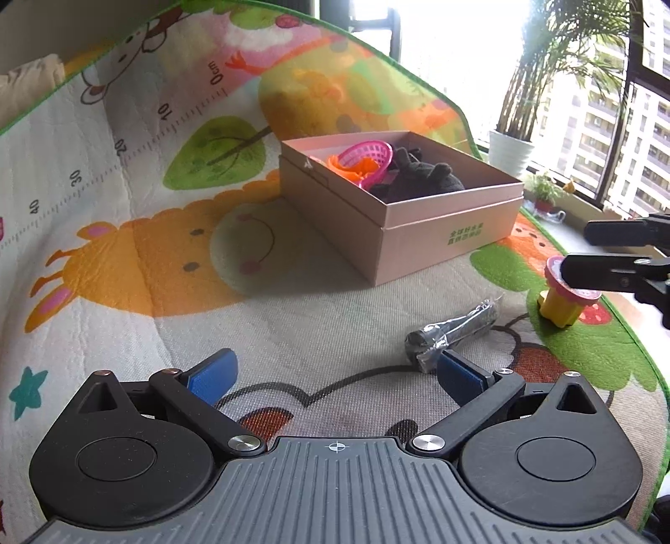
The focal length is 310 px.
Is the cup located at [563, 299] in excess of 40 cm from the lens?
nope
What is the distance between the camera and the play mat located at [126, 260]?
about 25.2 cm
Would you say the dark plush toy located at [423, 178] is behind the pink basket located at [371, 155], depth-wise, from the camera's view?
nope
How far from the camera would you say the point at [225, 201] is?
about 35.6 cm
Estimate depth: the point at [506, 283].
about 25.6 cm
